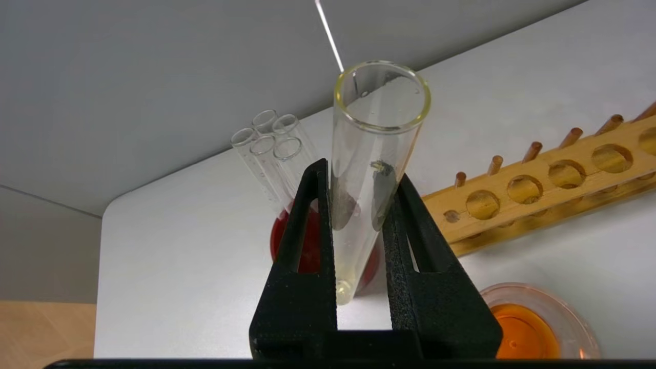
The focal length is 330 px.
distance camera the point at (314, 335)
Answer:
The image puts the point at (314, 335) at a depth of 6.8 cm.
Estimate depth: the point at (60, 166).
Answer:
The distance between the lens and the point at (60, 166) is 39.0 cm.
Depth to the point at (471, 255), please.
Answer:
The camera is separated from the point at (471, 255) by 30.7 cm.
Estimate the distance between the camera and the point at (538, 78).
Answer:
The camera depth at the point at (538, 78) is 35.8 cm.
I'm trying to figure out how much farther back the point at (57, 248) is than the point at (185, 340). Any idea?
Answer:
The difference in camera distance, the point at (57, 248) minus the point at (185, 340), is 19.4 cm.
Taking depth into account, what's the distance between the point at (314, 335) and the point at (60, 166)?
Answer:
The real-world distance between the point at (314, 335) and the point at (60, 166) is approximately 45.2 cm.
